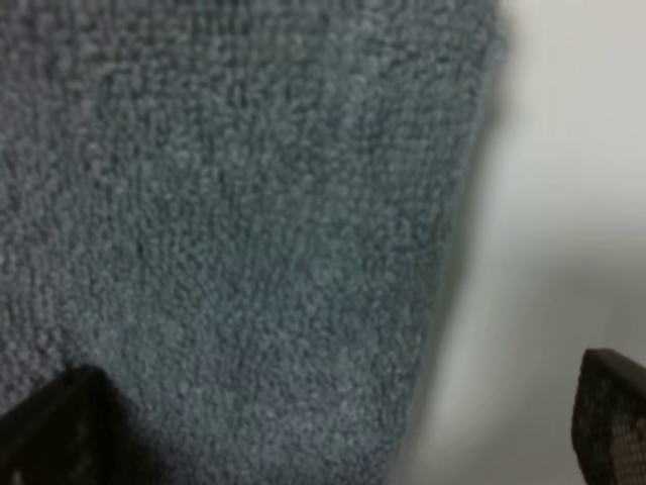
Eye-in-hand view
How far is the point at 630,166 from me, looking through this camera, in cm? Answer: About 11.3 cm.
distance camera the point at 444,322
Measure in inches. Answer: About 4.8 in.
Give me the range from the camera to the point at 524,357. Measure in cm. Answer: About 12.4 cm.
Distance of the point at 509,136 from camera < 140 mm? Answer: Yep.
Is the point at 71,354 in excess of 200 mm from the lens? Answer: Nope.
